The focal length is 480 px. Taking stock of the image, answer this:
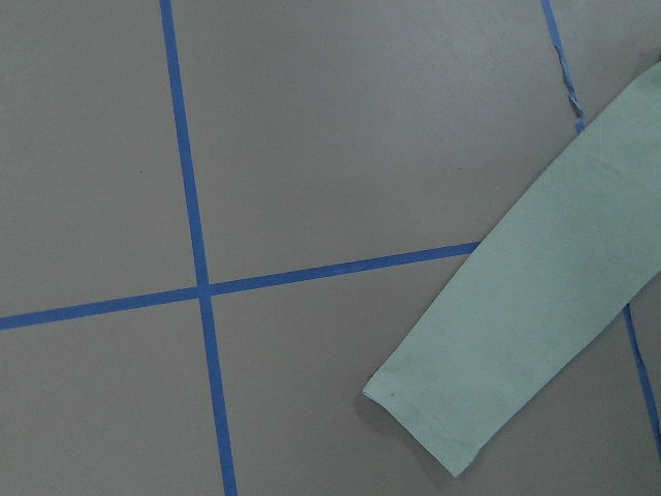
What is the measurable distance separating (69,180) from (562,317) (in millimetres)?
464

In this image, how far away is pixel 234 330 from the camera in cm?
41.1

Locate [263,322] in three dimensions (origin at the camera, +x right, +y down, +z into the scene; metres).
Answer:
(-0.058, 0.062, 0.416)

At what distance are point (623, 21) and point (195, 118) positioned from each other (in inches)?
19.02

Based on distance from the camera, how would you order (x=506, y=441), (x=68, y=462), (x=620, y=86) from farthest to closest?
1. (x=620, y=86)
2. (x=506, y=441)
3. (x=68, y=462)

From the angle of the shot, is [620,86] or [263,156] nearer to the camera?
[263,156]

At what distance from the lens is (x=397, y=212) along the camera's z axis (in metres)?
0.453

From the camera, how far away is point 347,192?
44.9 cm

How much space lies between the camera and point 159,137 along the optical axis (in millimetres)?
430

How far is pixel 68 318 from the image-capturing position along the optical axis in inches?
15.42

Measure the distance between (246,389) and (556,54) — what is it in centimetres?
46.6

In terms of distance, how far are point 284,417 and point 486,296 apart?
21.5cm

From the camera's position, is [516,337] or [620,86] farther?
[620,86]

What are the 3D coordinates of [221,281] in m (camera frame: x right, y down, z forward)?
(-0.095, 0.027, 0.416)

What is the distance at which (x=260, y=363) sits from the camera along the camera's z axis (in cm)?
41.0

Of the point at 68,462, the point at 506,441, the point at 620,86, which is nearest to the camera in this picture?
the point at 68,462

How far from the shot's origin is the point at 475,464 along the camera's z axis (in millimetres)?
424

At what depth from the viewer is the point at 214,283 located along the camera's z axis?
1.362ft

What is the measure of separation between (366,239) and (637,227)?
287mm

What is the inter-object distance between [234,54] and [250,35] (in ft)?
0.083

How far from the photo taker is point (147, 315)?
402mm

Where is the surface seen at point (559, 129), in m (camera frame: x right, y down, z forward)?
(0.237, -0.126, 0.498)

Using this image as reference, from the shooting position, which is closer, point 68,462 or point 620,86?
point 68,462
